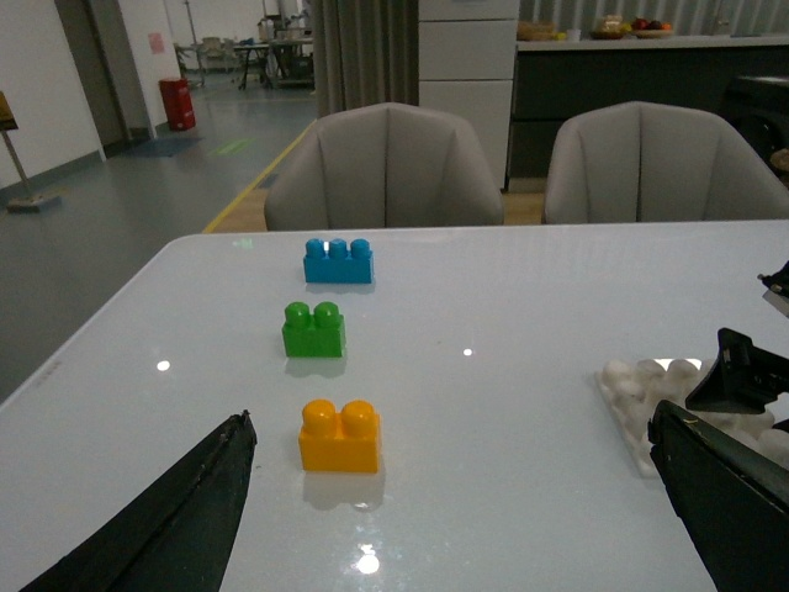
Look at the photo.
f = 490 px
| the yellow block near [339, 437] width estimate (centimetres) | 6.5 |
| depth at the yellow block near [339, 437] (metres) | 0.393 |
